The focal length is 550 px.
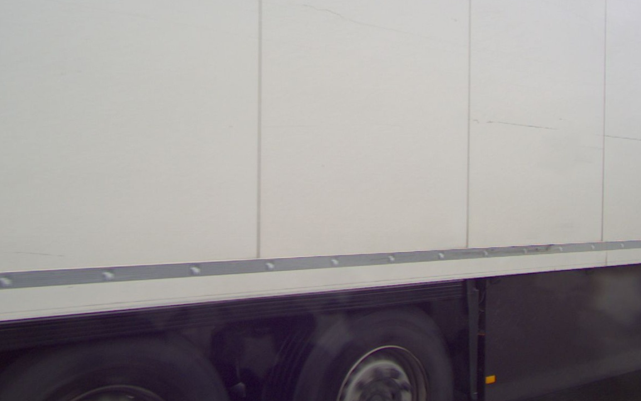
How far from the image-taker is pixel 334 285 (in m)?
2.46

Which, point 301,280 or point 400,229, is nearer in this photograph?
point 301,280

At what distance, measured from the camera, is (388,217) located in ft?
8.56

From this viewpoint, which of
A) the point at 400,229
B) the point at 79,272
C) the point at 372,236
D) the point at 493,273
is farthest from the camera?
the point at 493,273

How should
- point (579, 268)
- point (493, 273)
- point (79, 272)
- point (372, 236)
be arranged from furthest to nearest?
point (579, 268) > point (493, 273) > point (372, 236) > point (79, 272)

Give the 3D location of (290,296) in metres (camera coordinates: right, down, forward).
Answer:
(-0.13, 0.39, 2.29)

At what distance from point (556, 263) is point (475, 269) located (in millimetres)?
582

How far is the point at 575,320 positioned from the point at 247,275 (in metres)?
2.03

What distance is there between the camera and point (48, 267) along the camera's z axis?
5.86ft

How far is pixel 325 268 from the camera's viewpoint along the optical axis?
236 centimetres

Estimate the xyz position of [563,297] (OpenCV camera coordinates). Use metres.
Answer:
(1.44, 0.56, 3.34)

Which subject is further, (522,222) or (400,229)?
(522,222)

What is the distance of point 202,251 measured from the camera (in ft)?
6.73

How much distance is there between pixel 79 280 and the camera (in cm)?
178

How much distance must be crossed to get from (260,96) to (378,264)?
0.91m

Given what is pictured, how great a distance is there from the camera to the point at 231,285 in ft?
6.99

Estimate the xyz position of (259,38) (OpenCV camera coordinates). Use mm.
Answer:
(-246, -623, 2193)

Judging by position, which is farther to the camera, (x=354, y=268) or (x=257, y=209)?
(x=354, y=268)

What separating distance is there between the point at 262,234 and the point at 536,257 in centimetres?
175

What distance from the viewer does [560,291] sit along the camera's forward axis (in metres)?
3.50

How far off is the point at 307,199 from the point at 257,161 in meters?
0.27

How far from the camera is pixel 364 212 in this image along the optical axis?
2.47 m

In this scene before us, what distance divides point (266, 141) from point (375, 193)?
1.95 ft
